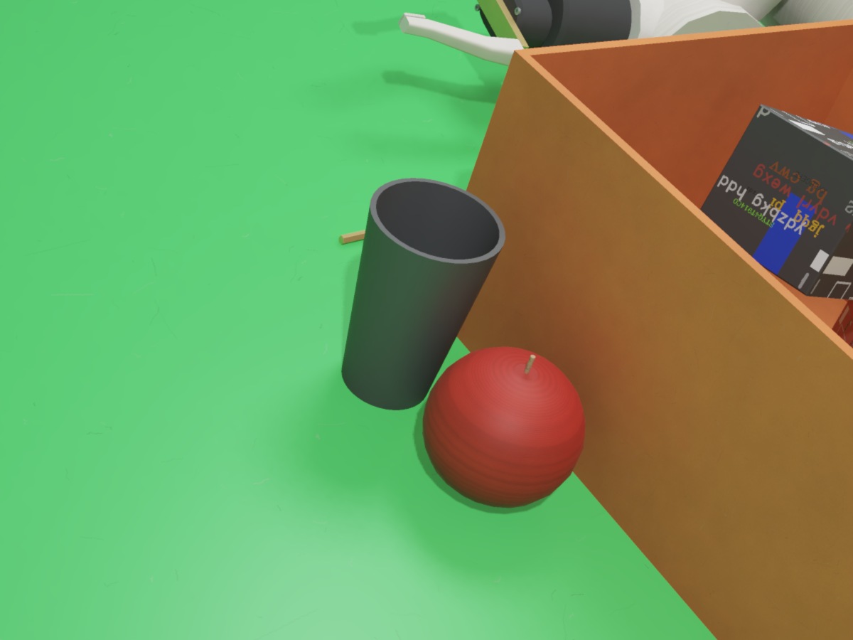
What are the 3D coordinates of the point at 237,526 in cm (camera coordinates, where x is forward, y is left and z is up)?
(63.4, 8.8, -9.6)

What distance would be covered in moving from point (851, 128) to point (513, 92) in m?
0.298

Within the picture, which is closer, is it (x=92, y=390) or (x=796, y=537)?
(x=796, y=537)

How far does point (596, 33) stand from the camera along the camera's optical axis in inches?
37.84

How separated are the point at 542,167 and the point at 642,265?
82mm

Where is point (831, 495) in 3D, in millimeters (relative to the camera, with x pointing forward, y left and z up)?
(587, -173, -75)

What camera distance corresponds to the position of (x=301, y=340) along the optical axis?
2.452 feet

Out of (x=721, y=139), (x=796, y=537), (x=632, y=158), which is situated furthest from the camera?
(x=721, y=139)

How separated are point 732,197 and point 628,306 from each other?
0.074m

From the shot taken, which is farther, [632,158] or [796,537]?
[632,158]

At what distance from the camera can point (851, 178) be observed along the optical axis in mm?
629

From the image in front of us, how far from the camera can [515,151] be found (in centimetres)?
71.4

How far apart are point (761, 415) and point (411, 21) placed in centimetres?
38.9

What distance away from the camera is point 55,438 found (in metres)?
0.646

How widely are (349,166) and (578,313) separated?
253mm

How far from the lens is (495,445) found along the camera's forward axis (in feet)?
2.102

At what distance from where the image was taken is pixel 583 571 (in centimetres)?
67.1

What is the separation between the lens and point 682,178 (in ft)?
2.814

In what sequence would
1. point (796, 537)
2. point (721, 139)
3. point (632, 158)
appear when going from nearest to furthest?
point (796, 537)
point (632, 158)
point (721, 139)

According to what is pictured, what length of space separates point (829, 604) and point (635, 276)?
0.174m

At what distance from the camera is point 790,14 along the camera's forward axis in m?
1.044

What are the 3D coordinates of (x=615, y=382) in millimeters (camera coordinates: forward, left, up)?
(684, -95, -31)

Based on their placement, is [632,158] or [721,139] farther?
[721,139]
